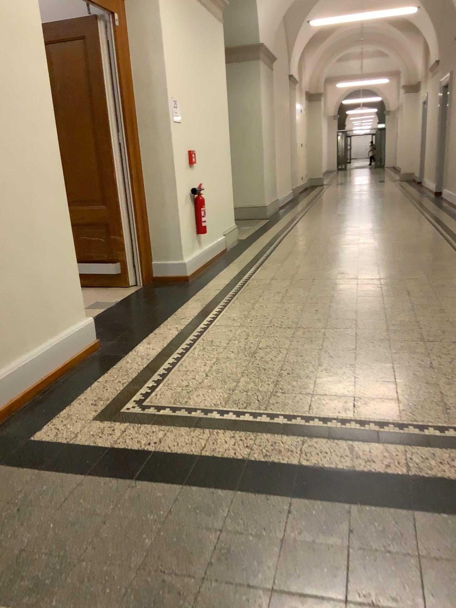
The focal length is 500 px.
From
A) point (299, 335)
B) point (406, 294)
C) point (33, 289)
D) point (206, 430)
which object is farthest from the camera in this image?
point (406, 294)

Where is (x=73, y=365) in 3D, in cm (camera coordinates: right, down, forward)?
(-93, 41, 305)

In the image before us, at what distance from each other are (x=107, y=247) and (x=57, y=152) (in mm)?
1938

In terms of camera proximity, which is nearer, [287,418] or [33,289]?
[287,418]

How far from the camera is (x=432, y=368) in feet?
8.87

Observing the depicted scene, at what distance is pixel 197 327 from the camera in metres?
3.63

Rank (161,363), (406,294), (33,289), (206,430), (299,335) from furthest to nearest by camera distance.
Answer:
1. (406,294)
2. (299,335)
3. (161,363)
4. (33,289)
5. (206,430)

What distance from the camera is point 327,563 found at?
147cm

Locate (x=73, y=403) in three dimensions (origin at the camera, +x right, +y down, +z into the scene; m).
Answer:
(-0.78, 0.54, 2.56)

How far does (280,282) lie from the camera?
15.5 feet

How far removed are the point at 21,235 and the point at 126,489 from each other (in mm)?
1478

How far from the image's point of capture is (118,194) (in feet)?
15.4

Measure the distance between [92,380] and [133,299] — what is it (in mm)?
1758

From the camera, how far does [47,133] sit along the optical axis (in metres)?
2.82

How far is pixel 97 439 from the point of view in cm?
221

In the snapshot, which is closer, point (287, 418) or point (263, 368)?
point (287, 418)

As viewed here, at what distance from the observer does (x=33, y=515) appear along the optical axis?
1749mm

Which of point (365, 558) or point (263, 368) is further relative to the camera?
point (263, 368)

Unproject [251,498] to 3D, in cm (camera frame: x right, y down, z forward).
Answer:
(9, 71, 177)

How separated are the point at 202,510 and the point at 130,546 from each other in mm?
264

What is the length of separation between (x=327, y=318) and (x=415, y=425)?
1.53 meters

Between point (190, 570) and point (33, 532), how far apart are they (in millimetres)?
567

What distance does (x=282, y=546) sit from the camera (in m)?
1.54
